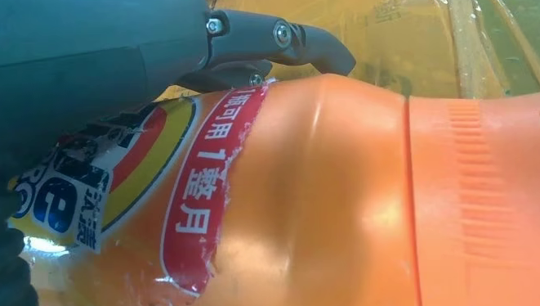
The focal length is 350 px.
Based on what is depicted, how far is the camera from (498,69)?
0.464 feet

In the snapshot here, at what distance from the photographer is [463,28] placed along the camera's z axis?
159 mm

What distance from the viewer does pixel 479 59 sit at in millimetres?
147

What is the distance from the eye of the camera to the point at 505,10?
6.14 inches

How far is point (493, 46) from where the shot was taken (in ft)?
0.487

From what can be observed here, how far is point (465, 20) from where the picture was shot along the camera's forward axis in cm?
16.1

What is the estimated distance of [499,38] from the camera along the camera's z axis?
0.149m
